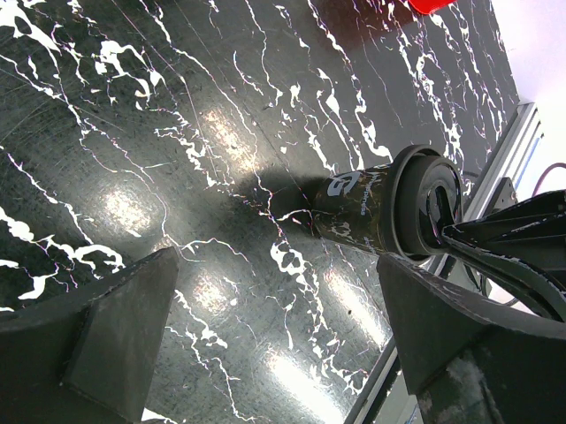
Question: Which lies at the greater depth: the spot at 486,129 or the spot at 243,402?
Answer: spot at 486,129

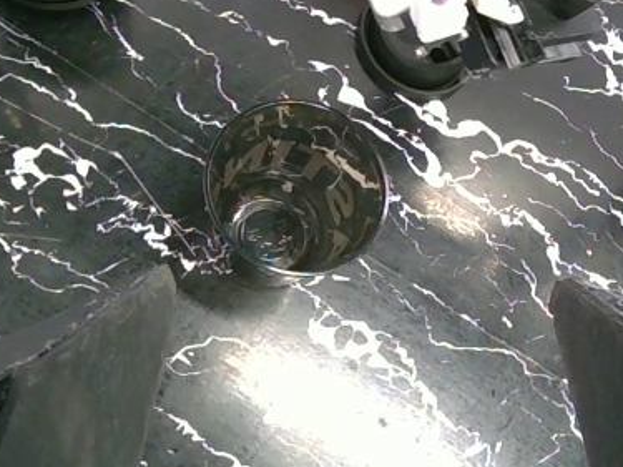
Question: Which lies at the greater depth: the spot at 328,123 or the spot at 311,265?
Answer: spot at 311,265

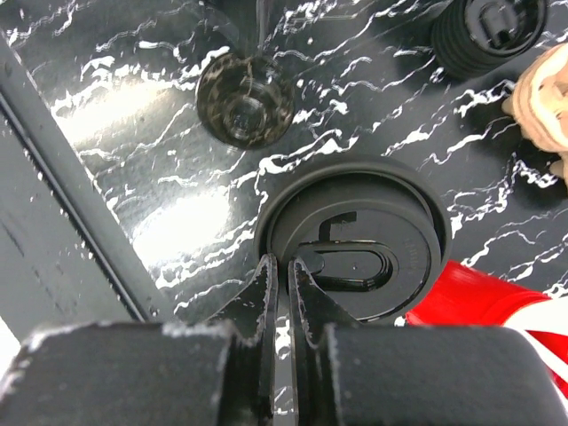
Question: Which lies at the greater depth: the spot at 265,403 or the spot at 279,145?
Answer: spot at 279,145

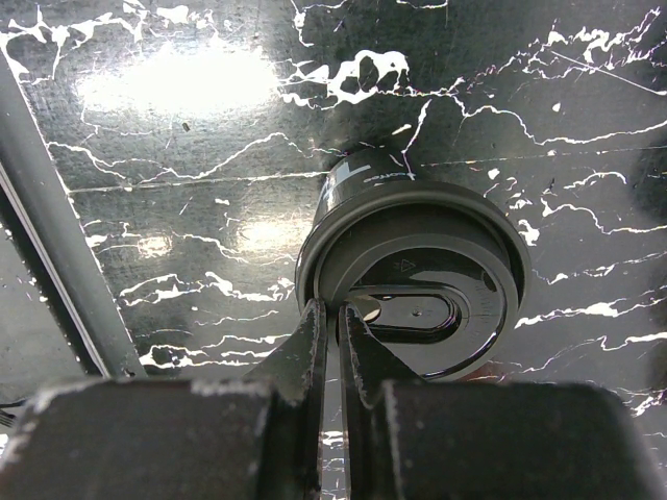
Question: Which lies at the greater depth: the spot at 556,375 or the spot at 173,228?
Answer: spot at 556,375

